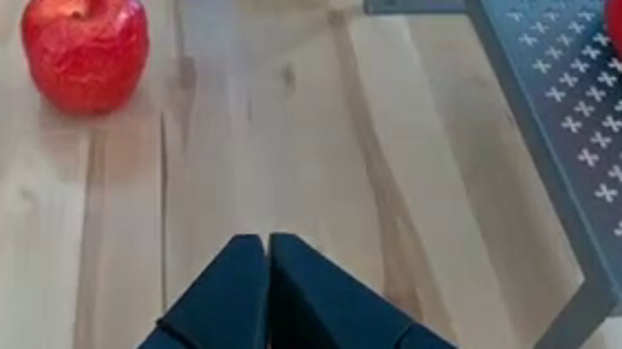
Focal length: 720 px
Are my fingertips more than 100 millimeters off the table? Yes.
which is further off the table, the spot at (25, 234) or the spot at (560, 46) The spot at (560, 46) is higher.
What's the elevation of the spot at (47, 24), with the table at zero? Its height is 65 millimeters.
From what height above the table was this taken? It's 326 millimeters up.
